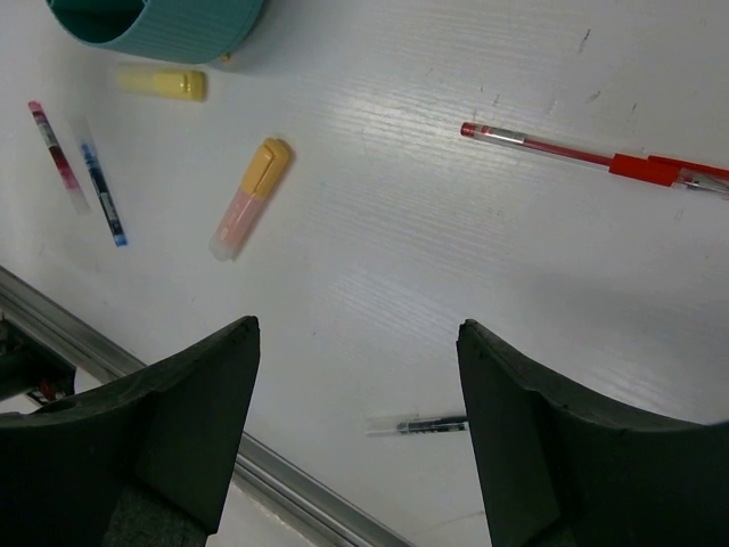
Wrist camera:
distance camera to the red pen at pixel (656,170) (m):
0.219
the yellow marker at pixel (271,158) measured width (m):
0.023
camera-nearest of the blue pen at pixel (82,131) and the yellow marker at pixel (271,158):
yellow marker
